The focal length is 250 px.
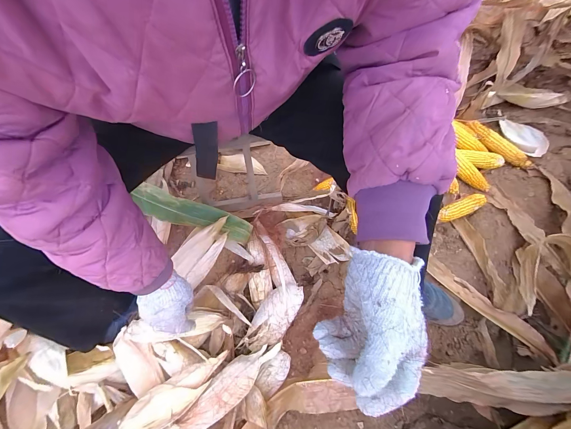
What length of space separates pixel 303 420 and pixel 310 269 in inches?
13.34

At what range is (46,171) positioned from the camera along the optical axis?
221 millimetres

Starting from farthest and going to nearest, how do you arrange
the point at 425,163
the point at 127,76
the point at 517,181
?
the point at 517,181
the point at 425,163
the point at 127,76

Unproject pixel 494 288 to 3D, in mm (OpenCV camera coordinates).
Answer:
(497, 177, 594)

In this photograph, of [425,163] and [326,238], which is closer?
[425,163]

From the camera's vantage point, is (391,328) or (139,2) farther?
(391,328)

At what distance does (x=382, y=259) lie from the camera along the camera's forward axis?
210mm

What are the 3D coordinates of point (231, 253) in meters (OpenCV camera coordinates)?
(-0.153, 0.112, 0.712)

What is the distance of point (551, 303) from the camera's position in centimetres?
63.9

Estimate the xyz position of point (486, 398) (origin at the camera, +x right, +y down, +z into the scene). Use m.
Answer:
(0.365, 0.335, 0.454)

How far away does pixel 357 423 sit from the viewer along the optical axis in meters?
0.514

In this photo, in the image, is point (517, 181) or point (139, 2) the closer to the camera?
point (139, 2)

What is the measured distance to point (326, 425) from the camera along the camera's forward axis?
20.04 inches

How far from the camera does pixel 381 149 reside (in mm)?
228

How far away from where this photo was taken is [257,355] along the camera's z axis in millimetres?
518

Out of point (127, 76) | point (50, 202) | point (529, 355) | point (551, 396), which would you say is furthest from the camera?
point (529, 355)

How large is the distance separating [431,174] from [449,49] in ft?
0.378

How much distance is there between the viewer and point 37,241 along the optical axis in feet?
0.837

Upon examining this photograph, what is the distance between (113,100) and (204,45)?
83mm

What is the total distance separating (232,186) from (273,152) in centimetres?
18.2

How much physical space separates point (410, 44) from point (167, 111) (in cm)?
22.9

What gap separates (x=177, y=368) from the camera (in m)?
0.562

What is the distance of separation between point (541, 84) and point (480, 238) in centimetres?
79.7
